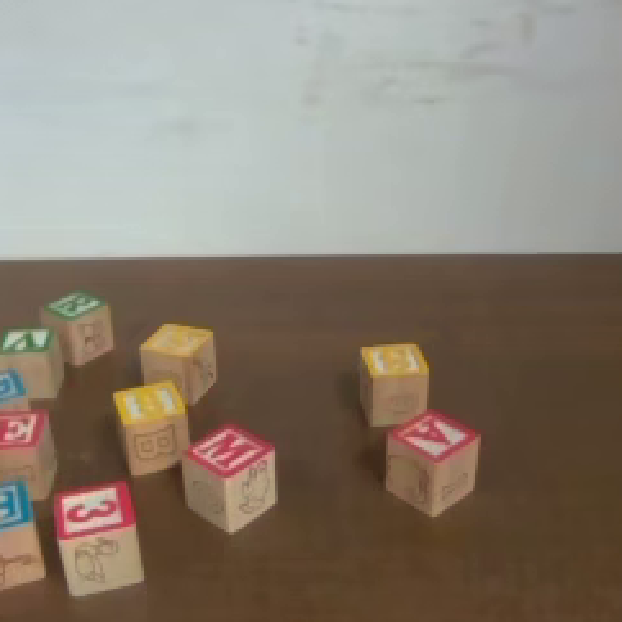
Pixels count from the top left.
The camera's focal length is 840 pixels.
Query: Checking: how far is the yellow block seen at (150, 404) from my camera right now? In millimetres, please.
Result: 399 millimetres
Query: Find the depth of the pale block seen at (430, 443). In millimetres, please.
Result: 366 millimetres
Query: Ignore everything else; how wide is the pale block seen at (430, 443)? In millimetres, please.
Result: 40 millimetres
